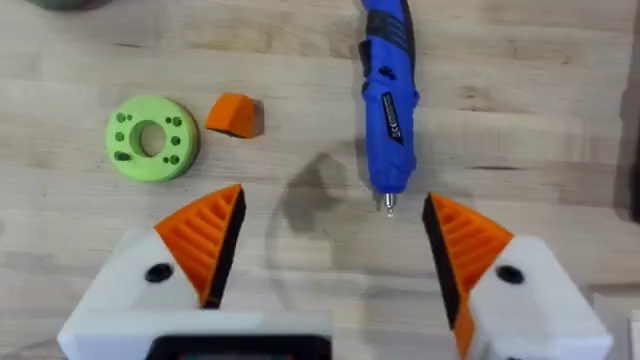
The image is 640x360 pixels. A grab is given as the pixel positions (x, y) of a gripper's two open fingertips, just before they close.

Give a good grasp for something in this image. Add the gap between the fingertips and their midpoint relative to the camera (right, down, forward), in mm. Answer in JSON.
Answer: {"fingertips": [[103, 155], [161, 144]], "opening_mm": 64, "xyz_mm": [-202, -26, 385]}

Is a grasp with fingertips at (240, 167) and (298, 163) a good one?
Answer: No

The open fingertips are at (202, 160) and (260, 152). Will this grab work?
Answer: No

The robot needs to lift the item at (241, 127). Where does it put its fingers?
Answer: [[210, 86], [248, 146]]

